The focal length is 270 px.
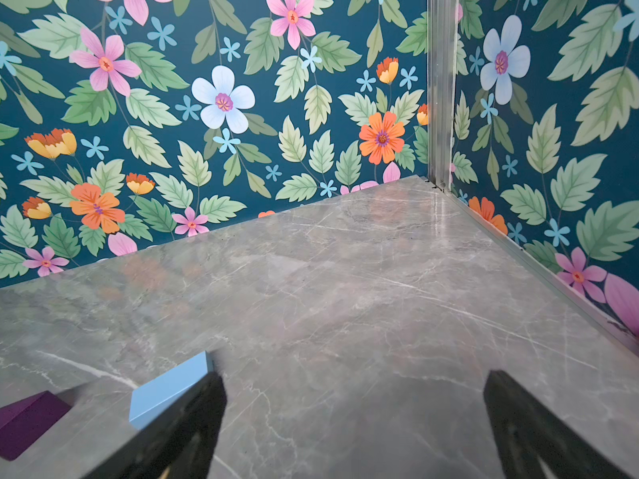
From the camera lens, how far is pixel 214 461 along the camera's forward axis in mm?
200

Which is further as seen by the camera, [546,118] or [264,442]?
[546,118]

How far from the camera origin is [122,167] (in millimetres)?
444

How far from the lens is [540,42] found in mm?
262

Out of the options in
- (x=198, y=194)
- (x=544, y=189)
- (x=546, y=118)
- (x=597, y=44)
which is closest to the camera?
(x=597, y=44)

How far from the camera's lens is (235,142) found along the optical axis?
0.448 meters

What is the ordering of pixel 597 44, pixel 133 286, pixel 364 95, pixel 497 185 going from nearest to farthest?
pixel 597 44 → pixel 497 185 → pixel 133 286 → pixel 364 95

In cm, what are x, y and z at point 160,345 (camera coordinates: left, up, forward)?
(16.8, -10.5, 30.2)

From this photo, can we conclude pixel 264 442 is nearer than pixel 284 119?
Yes

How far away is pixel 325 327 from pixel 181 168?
0.351m

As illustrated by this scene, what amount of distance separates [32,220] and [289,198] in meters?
0.403

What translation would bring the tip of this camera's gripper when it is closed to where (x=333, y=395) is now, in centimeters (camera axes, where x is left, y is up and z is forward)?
(0.0, -6.6, 12.1)

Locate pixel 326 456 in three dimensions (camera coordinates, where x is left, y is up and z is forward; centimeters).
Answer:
(-0.5, -13.7, 18.5)

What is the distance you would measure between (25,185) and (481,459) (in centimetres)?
63.9

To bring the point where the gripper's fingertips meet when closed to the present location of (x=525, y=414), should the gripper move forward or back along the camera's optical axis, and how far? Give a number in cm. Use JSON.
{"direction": "back", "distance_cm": 2.5}

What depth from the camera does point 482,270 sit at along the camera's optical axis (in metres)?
0.286

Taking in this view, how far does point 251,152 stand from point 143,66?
6.76 inches

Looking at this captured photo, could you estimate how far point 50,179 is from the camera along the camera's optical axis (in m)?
0.436

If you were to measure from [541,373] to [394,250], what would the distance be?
0.185 m

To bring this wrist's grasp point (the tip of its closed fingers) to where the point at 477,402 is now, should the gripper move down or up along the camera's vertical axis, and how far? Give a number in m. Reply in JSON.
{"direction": "down", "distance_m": 0.060}

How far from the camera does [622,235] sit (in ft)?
0.737

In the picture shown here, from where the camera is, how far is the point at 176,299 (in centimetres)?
35.9

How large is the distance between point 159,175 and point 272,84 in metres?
0.229

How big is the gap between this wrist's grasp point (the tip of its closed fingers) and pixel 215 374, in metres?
0.048

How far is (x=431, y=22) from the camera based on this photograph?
0.403 meters

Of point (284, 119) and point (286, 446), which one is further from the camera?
point (284, 119)

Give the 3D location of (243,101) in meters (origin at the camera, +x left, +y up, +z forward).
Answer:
(0.116, 0.199, 0.423)
